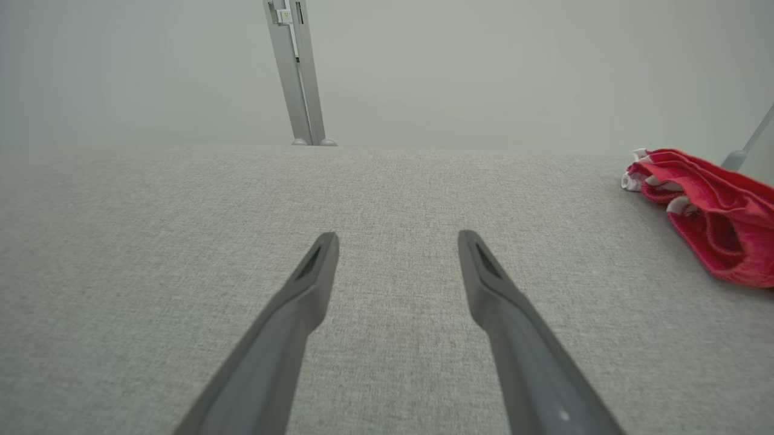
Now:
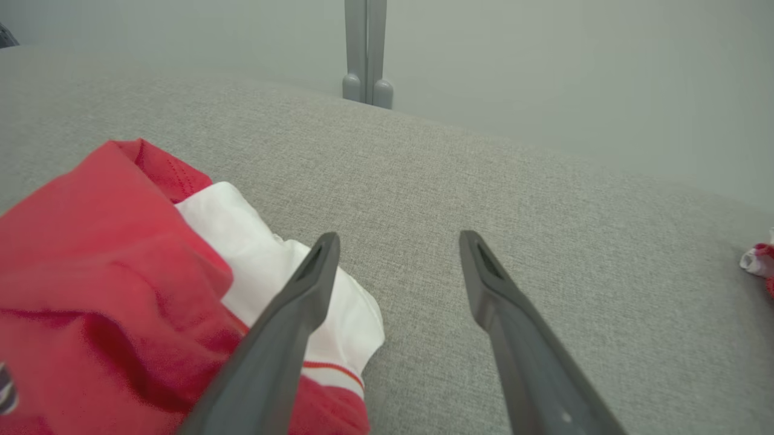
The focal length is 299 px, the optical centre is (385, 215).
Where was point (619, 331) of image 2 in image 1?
[519, 242]
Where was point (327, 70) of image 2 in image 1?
[277, 139]
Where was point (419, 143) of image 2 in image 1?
[347, 156]
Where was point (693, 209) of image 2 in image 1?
[579, 161]
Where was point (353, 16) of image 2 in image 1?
[291, 90]
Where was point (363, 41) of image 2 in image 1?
[303, 109]
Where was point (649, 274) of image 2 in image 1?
[542, 204]
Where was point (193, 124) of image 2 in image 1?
[151, 173]
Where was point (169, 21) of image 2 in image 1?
[130, 122]
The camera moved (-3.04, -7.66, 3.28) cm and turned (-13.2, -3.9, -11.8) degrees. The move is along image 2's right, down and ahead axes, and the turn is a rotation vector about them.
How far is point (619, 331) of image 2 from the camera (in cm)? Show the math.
Same point in image 1: (519, 242)
Lens distortion: small
Without the rotation = (519, 242) rotated by (13.2, 3.9, 11.8) degrees = (542, 203)
Shift in y = 203 - 331 = -128 px
Pixels from centre = 203 - 215 = -12 px
Depth = (focal length * move down - pixels from centre * move ahead) / shift = (299 * (-7.66) - (-12) * 3.28) / (-128) = (-2290.34 - (-39.36)) / (-128) = -2250.98 / (-128) = 17.6 cm
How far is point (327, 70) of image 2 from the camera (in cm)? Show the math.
Same point in image 1: (277, 139)
Lens distortion: small
Without the rotation = (277, 139) rotated by (13.2, 3.9, 11.8) degrees = (316, 42)
Shift in y = 42 - 70 = -28 px
Pixels from centre = 42 - 215 = -173 px
Depth = (focal length * move down - pixels from centre * move ahead) / shift = (299 * (-7.66) - (-173) * 3.28) / (-28) = (-2290.34 - (-567.44)) / (-28) = -1722.9 / (-28) = 61.5 cm
